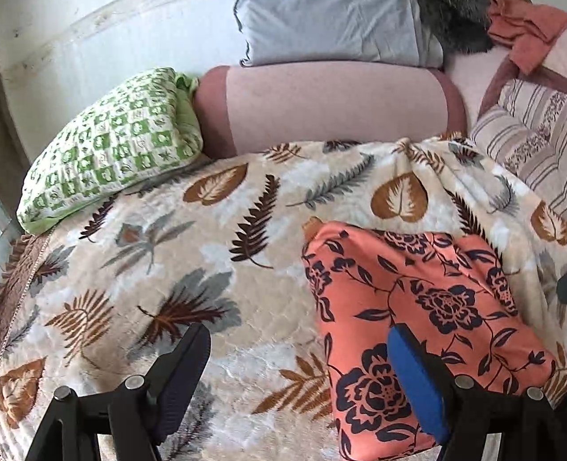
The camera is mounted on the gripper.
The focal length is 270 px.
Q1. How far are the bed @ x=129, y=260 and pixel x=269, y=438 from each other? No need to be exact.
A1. 34 centimeters.

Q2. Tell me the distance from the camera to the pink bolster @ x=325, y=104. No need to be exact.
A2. 64 centimeters.

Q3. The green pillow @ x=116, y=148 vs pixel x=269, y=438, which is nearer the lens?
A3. Pixel x=269, y=438.

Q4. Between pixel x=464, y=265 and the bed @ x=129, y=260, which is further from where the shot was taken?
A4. The bed @ x=129, y=260.

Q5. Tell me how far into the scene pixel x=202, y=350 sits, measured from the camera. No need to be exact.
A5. 10 centimeters.

